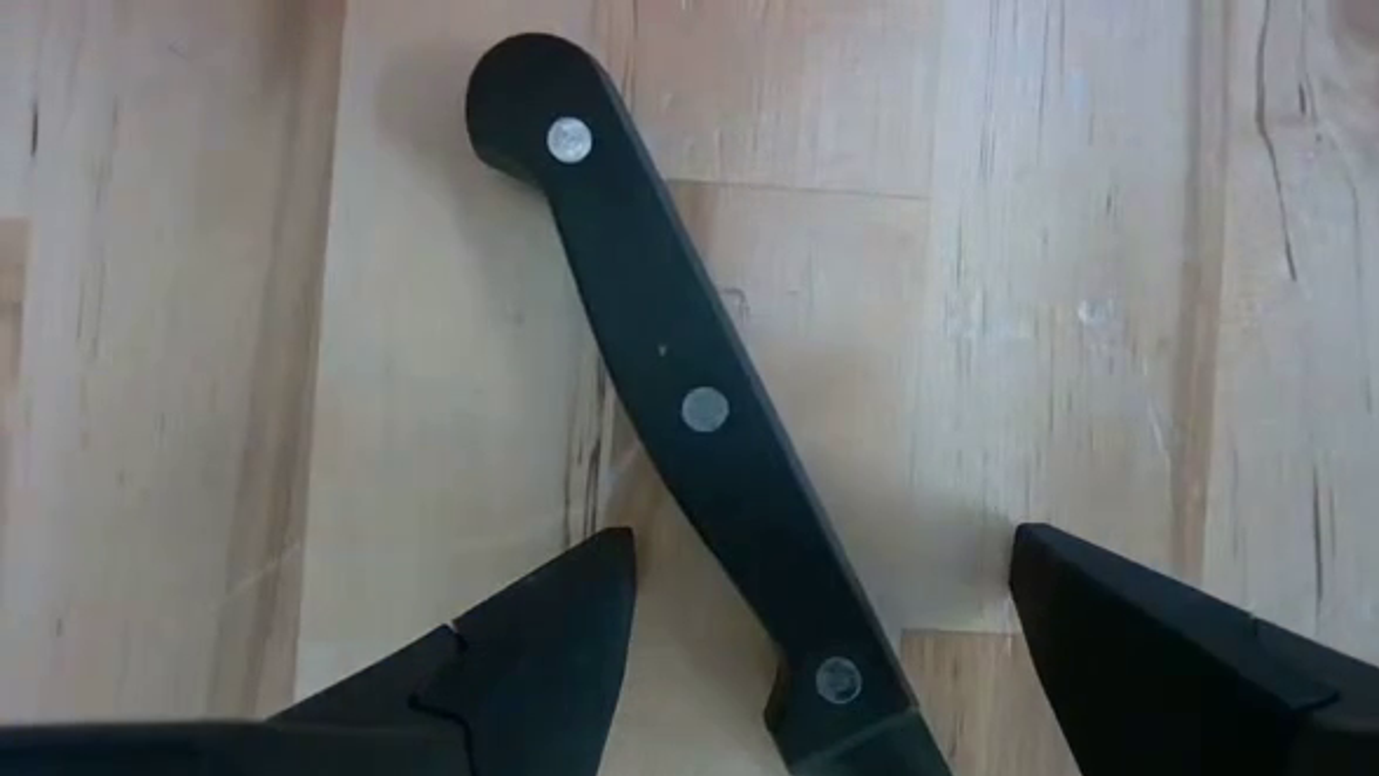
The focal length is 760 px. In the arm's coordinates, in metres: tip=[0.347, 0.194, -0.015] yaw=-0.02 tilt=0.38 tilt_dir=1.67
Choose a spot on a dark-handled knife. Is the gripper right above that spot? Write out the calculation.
Dark-handled knife: at (702, 423)
Spot straight below the gripper: (843, 552)
Error right in the image ≈ -0.018 m
Error up in the image ≈ 0.019 m
Image right, in the arm's axes = (cos(yaw), sin(yaw)) = (cos(-0.02), sin(-0.02)) = (1.000, -0.020)
Image up, in the arm's axes = (-sin(yaw), cos(yaw)) = (0.020, 1.000)
Move = error right × image right + error up × image up = -0.018 × (1.000, -0.020) + 0.019 × (0.020, 1.000) = (-0.018, 0.019) m
Goal = tip + move = (0.347, 0.194) + (-0.018, 0.019) = (0.329, 0.213) m
Length of the move = √((-0.018)² + 0.019²) = 0.026 m
Lined up (within 0.02 m)? 0.026 ≥ 0.02, so no
